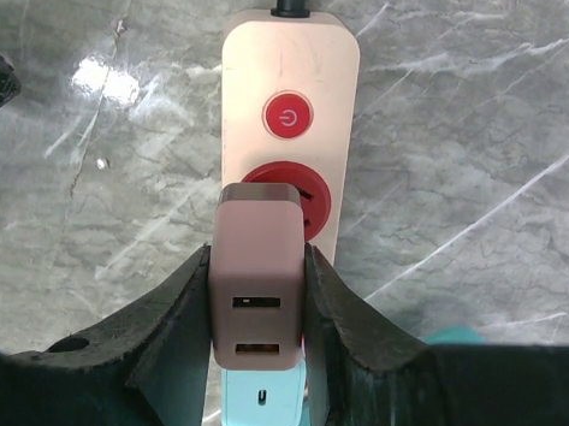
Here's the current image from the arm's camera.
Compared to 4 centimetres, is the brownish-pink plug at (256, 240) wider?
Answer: No.
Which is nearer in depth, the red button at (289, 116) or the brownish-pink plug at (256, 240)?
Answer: The brownish-pink plug.
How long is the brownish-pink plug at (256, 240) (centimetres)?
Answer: 5.6 centimetres.
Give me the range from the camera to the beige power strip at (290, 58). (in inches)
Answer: 6.1 inches.
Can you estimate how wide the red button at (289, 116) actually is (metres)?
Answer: 0.016 metres.
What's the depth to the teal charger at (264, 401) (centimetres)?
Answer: 16.2 centimetres.
